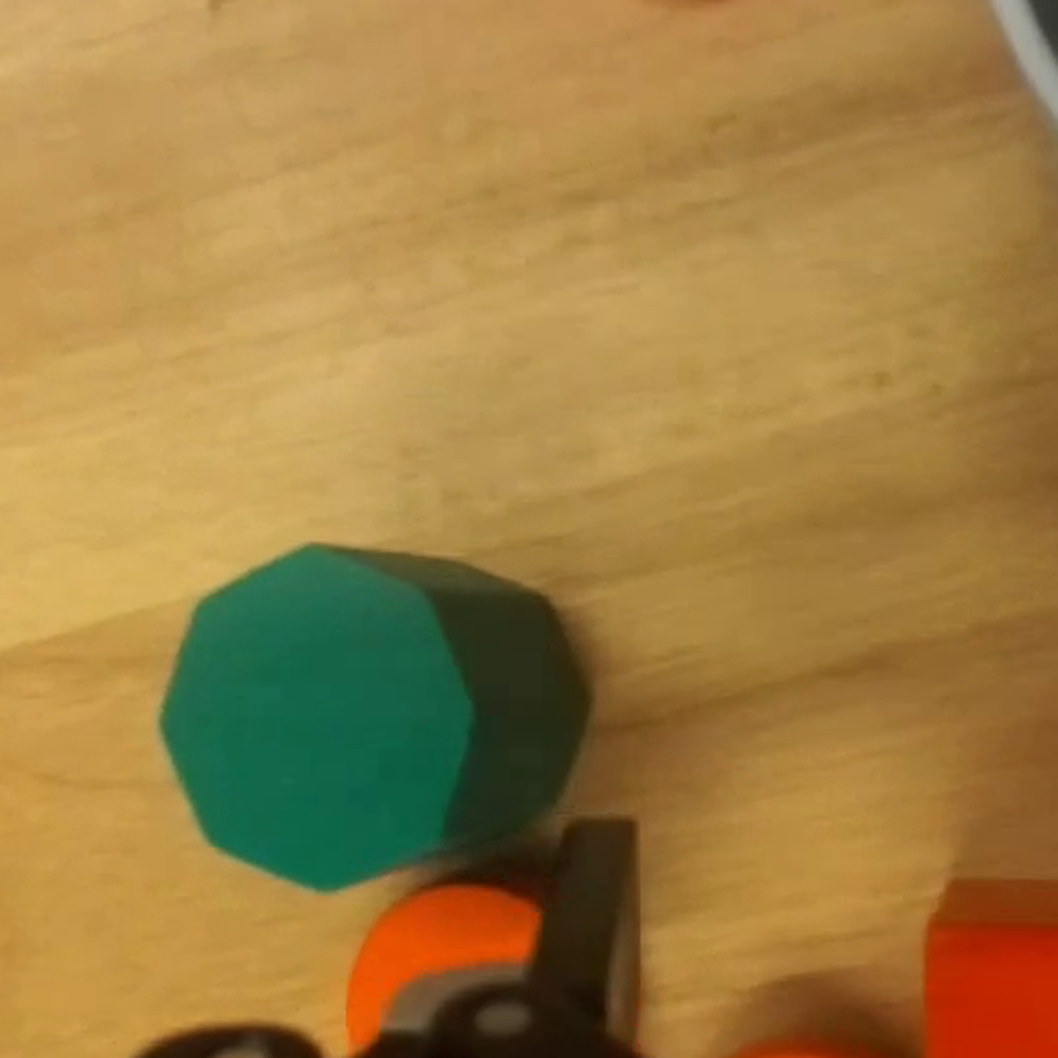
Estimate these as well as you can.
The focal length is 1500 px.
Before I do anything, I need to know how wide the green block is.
5.0 centimetres

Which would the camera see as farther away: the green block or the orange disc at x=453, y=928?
the orange disc

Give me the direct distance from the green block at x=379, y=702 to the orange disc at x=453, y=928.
4.1 centimetres

